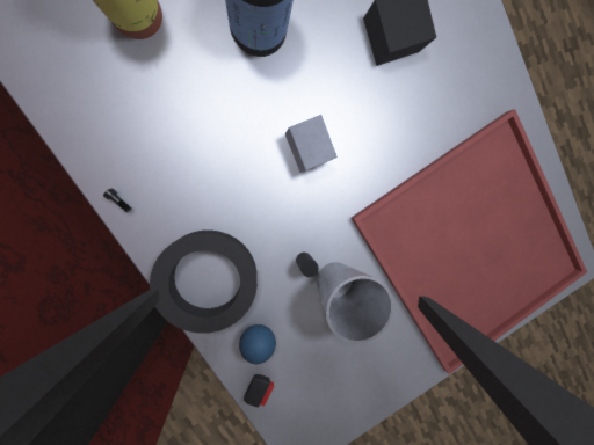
Query: How far away from the viewer does the cup @ (354, 303) sit, in cm?
Result: 32.6 centimeters
Query: Taking depth into account, what's the distance between the cup @ (354, 303) and the cylinder @ (306, 264), in cm?
Result: 7.8 centimeters
Query: Report the depth value at the bolt @ (116, 199). (in cm)
Result: 29.3 centimeters
Query: How far is the plug @ (259, 391) from where the picture was taken, in cm?
Result: 34.1 centimeters
Query: Camera-wise, the spot at (428, 425) or the cylinder @ (306, 264), which is closer?
Result: the cylinder @ (306, 264)
Query: Report the depth value at the block @ (310, 143). (in cm)
Result: 28.8 centimeters
Query: Figure out the depth difference between the spot at (411, 379) and the closer ball @ (256, 344)
(in cm)
Result: 8.3 centimeters
